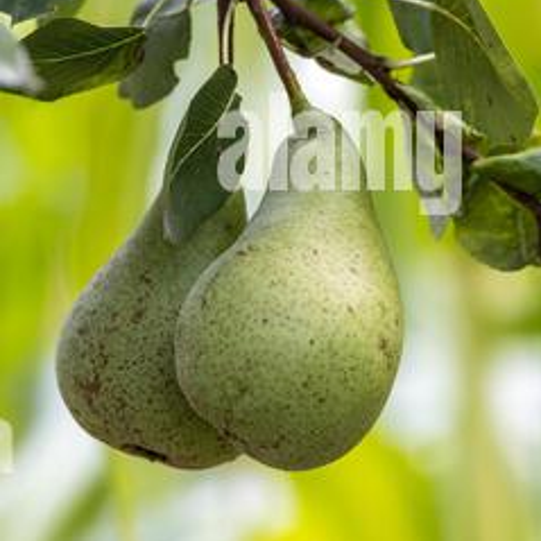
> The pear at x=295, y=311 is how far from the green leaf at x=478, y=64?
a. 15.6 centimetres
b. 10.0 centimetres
b. 10.0 centimetres
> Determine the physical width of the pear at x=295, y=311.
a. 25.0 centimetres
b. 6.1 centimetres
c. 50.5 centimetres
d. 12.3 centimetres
b. 6.1 centimetres
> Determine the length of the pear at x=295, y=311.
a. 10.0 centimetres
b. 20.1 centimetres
a. 10.0 centimetres
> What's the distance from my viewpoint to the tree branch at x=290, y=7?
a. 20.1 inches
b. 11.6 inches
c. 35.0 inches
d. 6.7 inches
c. 35.0 inches
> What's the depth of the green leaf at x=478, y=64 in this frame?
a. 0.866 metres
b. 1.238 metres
a. 0.866 metres
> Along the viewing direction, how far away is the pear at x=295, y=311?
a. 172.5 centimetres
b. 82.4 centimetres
b. 82.4 centimetres
